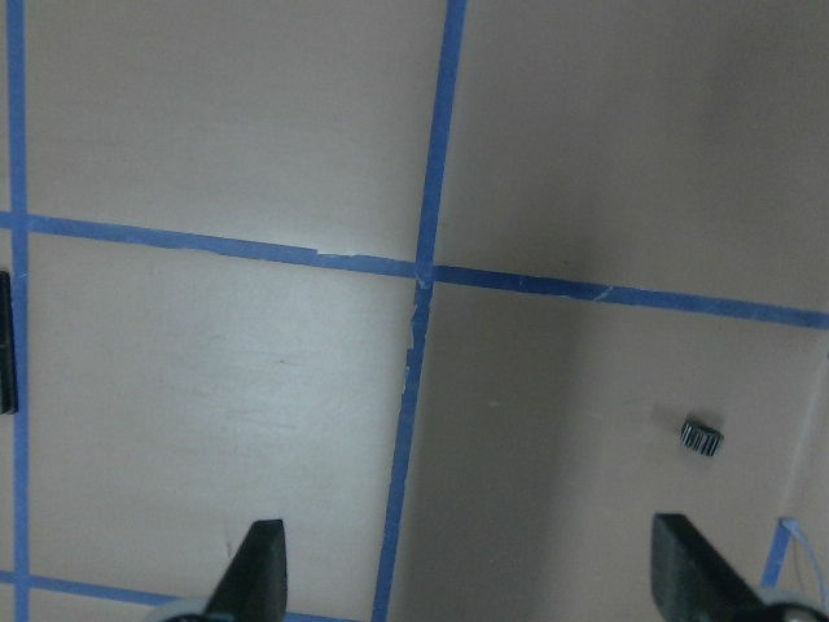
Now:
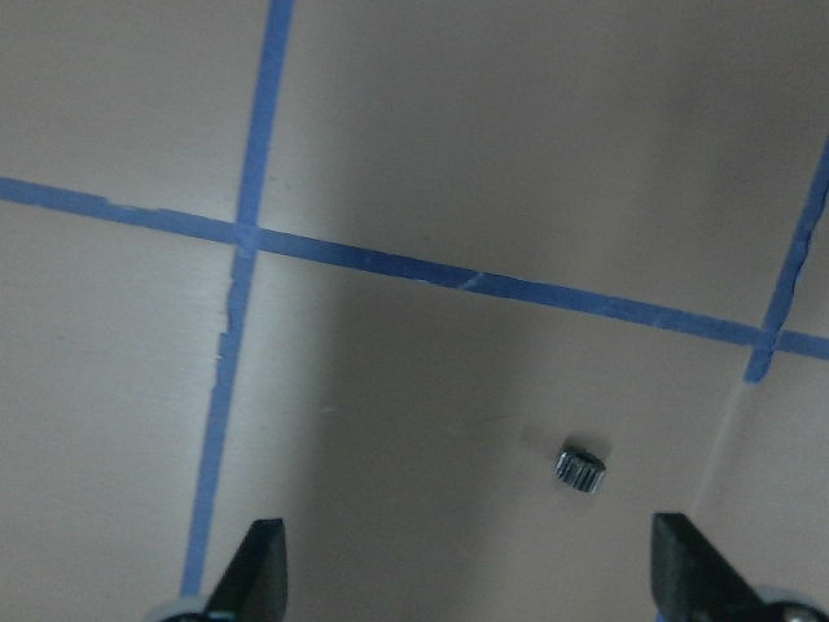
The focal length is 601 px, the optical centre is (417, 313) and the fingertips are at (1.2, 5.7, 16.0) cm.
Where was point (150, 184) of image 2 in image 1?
[349, 237]
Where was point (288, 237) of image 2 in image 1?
[457, 270]
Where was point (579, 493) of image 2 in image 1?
[701, 458]
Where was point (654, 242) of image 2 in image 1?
[748, 252]
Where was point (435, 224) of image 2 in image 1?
[573, 252]
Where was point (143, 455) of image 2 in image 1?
[347, 450]
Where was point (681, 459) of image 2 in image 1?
[781, 425]
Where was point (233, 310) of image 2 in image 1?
[417, 330]
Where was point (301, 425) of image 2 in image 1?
[473, 418]
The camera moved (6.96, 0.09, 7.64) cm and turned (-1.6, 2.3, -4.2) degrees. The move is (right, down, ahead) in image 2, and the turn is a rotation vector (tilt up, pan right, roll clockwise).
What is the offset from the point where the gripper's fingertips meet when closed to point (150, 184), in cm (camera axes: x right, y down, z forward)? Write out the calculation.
In image 1: (349, 237)
Lens distortion: small
With the camera's turn undone = (349, 237) rotated by (1.6, -2.3, 4.2) degrees = (331, 214)
Shift in x = 331 - 150 = 181 px
Pixels from centre = 331 - 417 = -86 px
Depth = (focal length * move right - pixels from centre * move ahead) / shift = (601 * 6.96 - (-86) * 7.64) / 181 = (4182.96 - (-657.04)) / 181 = 4840 / 181 = 26.7 cm
Right of the camera = (x - centre x) * depth / focal length = (150 - 417) * 26.7 / 601 = -11.9 cm
Down from the camera = (y - centre y) * depth / focal length = (184 - 313) * 26.7 / 601 = -5.7 cm
Offset = (right, down, depth) - fingertips = (-11.9, -5.7, 26.7) - (1.2, 5.7, 16.0) = (-13.1, -11.4, 10.7) cm
Is that point where the fingertips would close? no
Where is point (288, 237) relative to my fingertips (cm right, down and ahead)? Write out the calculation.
In image 1: (457, 270)
Lens distortion: small
With the camera's turn undone = (457, 270) rotated by (1.6, -2.3, 4.2) degrees = (437, 255)
Shift in x = 437 - 288 = 149 px
Pixels from centre = 437 - 417 = 20 px
Depth = (focal length * move right - pixels from centre * move ahead) / shift = (601 * 6.96 - 20 * 7.64) / 149 = (4182.96 - 152.8) / 149 = 4030.16 / 149 = 27.0 cm
Right of the camera = (x - centre x) * depth / focal length = (288 - 417) * 27.0 / 601 = -5.8 cm
Down from the camera = (y - centre y) * depth / focal length = (237 - 313) * 27.0 / 601 = -3.4 cm
Offset = (right, down, depth) - fingertips = (-5.8, -3.4, 27.0) - (1.2, 5.7, 16.0) = (-7.0, -9.1, 11.0) cm
Is that point where the fingertips would close? no
